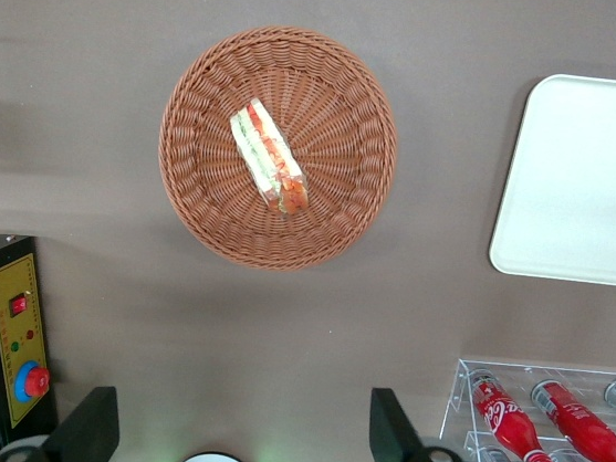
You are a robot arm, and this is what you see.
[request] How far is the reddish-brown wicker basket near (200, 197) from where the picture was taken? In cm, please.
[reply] 57.7 centimeters or so.
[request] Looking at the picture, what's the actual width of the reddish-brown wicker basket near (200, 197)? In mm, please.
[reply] 290 millimeters or so.
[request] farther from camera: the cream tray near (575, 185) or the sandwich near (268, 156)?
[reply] My answer is the cream tray.
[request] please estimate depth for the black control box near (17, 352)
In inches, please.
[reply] Roughly 23.2 inches from the viewpoint.
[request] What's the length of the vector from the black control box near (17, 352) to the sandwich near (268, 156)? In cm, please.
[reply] That's roughly 44.1 centimeters.
